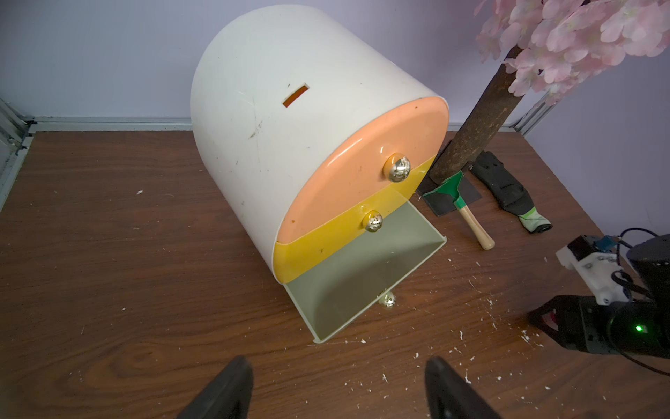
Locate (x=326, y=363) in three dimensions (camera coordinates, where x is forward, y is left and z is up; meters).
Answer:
(0.311, 0.012, -0.166)

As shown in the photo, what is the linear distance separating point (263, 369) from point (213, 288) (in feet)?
0.398

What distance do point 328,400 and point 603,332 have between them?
0.352 m

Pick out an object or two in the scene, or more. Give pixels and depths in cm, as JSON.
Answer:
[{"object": "drawer", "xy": [290, 126], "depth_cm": 16.9}]

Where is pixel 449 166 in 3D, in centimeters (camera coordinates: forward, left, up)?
(46.2, -22.5, 11.3)

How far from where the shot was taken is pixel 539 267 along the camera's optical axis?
467 mm

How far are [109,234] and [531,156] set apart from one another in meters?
0.959

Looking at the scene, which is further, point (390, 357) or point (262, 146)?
point (390, 357)

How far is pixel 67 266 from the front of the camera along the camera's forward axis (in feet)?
1.006

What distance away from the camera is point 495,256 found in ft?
1.500

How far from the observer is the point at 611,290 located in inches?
11.90

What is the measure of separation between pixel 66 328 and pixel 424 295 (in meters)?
0.477

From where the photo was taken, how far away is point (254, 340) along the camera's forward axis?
30.6 cm

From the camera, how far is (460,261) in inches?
17.09

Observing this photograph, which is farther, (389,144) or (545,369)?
(545,369)

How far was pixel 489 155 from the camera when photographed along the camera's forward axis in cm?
58.0

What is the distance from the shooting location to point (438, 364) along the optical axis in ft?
0.283

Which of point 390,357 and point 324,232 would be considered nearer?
point 324,232
